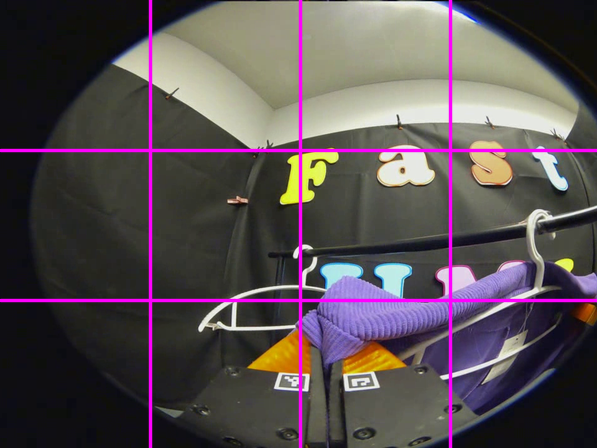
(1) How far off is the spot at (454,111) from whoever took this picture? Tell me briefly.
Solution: The camera is 83 centimeters from the spot at (454,111).
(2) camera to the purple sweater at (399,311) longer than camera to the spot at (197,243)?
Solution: no
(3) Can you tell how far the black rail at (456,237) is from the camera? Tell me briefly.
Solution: Approximately 16 centimeters.
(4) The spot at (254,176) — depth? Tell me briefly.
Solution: The camera is 121 centimeters from the spot at (254,176).
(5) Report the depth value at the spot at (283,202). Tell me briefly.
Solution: 98 centimeters, roughly.
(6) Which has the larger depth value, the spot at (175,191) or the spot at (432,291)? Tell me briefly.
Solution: The spot at (175,191) lies farther out.
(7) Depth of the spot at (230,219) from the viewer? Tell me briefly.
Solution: It's roughly 110 centimeters from the lens.
